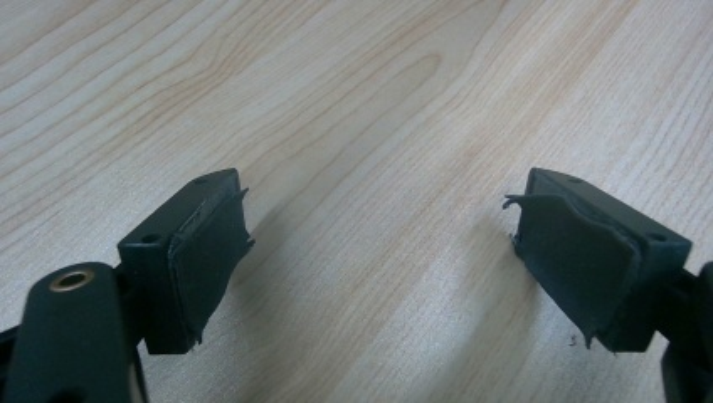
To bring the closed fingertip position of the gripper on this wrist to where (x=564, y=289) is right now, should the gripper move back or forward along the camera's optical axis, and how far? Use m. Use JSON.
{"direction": "back", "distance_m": 0.034}

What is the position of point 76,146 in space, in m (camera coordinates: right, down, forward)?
(-0.093, -0.018, 0.121)

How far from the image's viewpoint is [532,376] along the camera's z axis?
9.7 centimetres

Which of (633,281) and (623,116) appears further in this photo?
(623,116)

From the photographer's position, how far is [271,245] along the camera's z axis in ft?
0.357

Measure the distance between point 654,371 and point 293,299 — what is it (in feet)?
0.295

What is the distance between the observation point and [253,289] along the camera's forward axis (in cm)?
10.4

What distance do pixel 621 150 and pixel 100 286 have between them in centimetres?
14.8

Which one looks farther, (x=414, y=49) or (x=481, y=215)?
(x=414, y=49)

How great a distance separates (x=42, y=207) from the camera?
11.3cm

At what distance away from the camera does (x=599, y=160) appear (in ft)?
0.390

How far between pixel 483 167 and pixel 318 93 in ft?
0.204

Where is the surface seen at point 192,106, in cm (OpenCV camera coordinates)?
(-5.7, -3.3, 12.7)

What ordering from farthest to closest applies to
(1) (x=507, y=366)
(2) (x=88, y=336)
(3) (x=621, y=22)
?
(3) (x=621, y=22), (1) (x=507, y=366), (2) (x=88, y=336)

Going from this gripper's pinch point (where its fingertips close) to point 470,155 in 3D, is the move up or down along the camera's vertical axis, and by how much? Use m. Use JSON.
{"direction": "up", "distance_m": 0.022}

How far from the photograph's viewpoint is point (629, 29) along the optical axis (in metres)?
0.141

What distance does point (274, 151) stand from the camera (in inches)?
4.75

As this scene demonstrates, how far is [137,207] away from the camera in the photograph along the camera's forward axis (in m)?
0.114

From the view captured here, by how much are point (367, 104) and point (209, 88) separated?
2.26 inches

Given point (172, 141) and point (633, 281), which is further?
point (172, 141)

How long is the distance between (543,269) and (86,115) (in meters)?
0.151

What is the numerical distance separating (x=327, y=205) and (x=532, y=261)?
0.060m

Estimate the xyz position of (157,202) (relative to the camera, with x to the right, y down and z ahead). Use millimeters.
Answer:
(-63, 0, 115)

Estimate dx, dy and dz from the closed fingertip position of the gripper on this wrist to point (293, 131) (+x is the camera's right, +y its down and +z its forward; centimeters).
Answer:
(-3.1, -3.0, 1.1)

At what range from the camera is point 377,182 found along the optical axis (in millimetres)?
116

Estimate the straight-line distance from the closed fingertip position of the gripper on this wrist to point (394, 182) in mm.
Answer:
13

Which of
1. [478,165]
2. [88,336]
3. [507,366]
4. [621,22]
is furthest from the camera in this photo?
[621,22]
